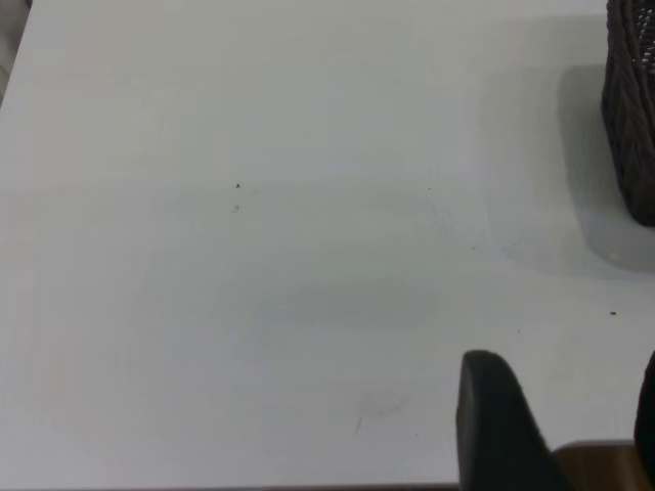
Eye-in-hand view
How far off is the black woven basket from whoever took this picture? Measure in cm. 43.5 centimeters
